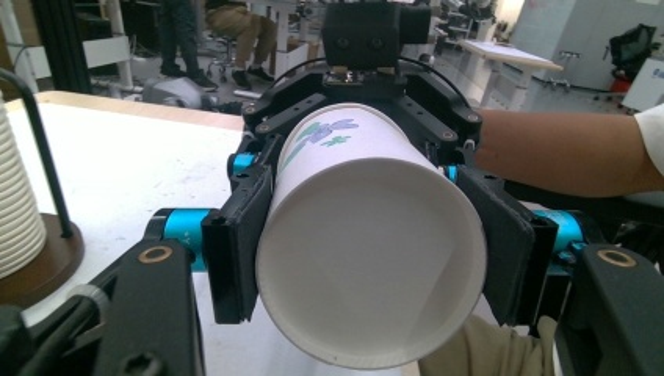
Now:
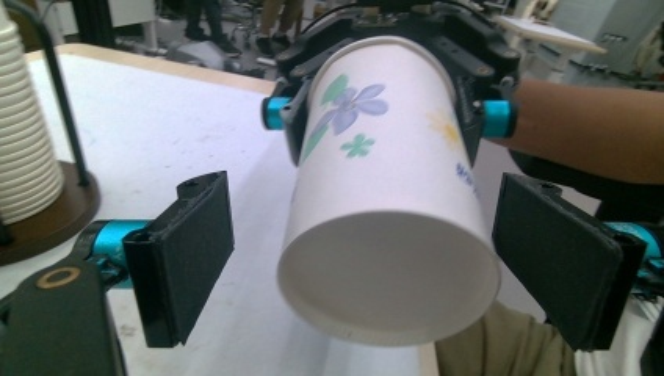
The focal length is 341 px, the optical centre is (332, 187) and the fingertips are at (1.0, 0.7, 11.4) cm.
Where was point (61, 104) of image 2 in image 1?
[42, 153]
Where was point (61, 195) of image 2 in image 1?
[44, 248]
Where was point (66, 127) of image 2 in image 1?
[48, 177]
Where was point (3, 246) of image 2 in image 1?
out of view
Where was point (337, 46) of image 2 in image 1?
[305, 101]
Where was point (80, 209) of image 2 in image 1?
[64, 260]
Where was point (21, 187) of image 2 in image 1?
[7, 243]
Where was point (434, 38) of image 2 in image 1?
[399, 99]
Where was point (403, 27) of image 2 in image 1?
[370, 87]
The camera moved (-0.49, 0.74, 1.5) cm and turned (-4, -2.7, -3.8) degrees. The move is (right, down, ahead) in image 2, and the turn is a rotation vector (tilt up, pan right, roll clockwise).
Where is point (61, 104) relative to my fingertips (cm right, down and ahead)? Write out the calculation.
In image 1: (42, 153)
Lens distortion: small
Without the rotation = (42, 153) rotated by (4, 2.7, 3.8) degrees = (69, 112)
Parallax in x = 69 - 61 = 8 px, too small to triangulate
Estimated depth ≈ 21.9 cm
Right of the camera ≈ -17.6 cm
Down from the camera ≈ -5.4 cm
From the fingertips = (right, down, depth) - fingertips = (-17.6, -5.4, 21.9) - (1.0, 0.7, 11.4) = (-18.6, -6.1, 10.5) cm
Between the fingers? no
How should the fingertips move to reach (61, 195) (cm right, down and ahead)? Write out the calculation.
In image 1: (44, 248)
Lens distortion: small
Without the rotation = (44, 248) rotated by (4, 2.7, 3.8) degrees = (70, 204)
Parallax in x = 70 - 61 = 9 px, too small to triangulate
Estimated depth ≈ 24.2 cm
Right of the camera ≈ -19.4 cm
Down from the camera ≈ 0.5 cm
From the fingertips = (right, down, depth) - fingertips = (-19.4, 0.5, 24.2) - (1.0, 0.7, 11.4) = (-20.4, -0.2, 12.8) cm
Between the fingers? no
